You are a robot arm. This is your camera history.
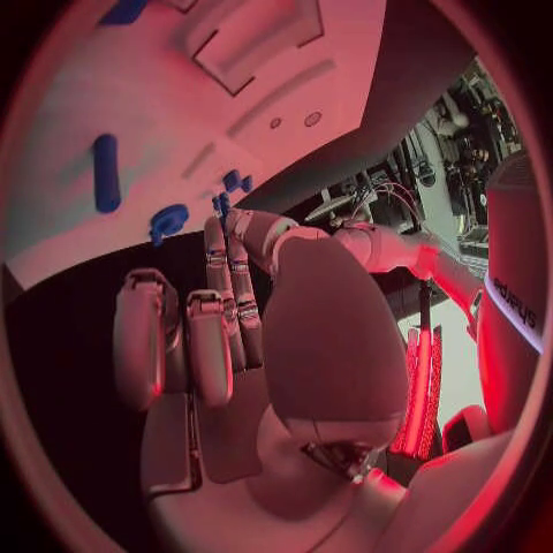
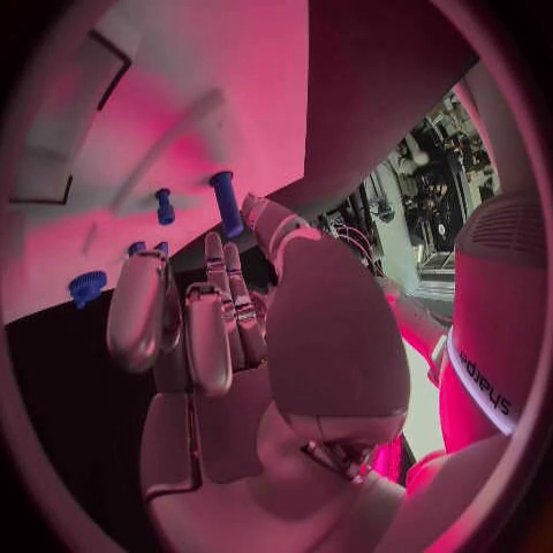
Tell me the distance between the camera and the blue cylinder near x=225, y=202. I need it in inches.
4.6 inches
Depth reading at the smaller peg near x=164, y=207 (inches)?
3.7 inches
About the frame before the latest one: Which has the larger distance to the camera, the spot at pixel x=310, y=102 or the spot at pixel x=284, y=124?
the spot at pixel x=284, y=124
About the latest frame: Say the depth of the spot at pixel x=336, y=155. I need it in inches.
7.1 inches
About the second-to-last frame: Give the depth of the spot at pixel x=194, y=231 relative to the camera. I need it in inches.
13.8 inches
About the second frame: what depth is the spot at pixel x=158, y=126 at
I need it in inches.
2.1 inches
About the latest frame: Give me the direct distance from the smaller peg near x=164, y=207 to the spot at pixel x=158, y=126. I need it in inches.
2.0 inches
